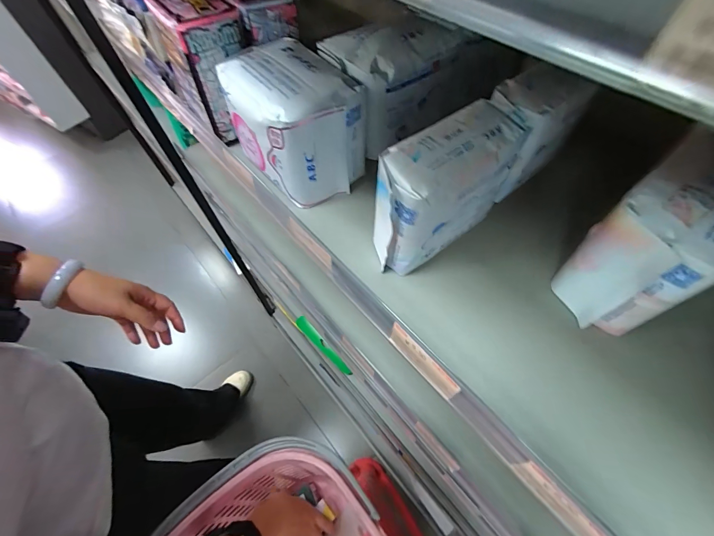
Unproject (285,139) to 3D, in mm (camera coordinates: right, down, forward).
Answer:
(-50, -90, 226)

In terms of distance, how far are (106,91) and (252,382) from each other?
3.895 ft

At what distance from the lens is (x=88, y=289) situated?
1.202 ft

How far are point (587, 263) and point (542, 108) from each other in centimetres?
10.6

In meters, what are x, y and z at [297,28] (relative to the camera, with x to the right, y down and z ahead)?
(-0.053, -0.212, 0.285)

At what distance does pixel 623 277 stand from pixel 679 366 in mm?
82

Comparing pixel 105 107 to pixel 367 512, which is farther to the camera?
pixel 105 107

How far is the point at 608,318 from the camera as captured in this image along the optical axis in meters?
0.21

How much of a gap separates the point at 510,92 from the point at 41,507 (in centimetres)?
52.4

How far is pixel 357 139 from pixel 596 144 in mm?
221

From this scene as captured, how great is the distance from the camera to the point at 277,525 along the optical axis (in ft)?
1.56

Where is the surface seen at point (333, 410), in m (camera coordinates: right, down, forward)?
(-0.086, 0.521, 1.183)

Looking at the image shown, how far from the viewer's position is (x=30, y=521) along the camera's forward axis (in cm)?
28.6

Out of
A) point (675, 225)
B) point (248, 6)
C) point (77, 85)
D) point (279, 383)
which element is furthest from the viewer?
point (77, 85)

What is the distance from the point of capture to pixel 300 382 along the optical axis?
4.173ft

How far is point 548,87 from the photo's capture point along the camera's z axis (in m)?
0.22

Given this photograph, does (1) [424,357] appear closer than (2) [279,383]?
Yes

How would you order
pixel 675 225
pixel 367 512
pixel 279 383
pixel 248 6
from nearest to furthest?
pixel 675 225, pixel 248 6, pixel 367 512, pixel 279 383

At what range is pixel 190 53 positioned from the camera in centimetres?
25.5

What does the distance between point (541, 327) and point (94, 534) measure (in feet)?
1.56

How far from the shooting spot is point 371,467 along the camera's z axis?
1.01 m

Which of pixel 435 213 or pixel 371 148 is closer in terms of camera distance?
pixel 435 213

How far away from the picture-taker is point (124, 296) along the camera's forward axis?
15.18 inches
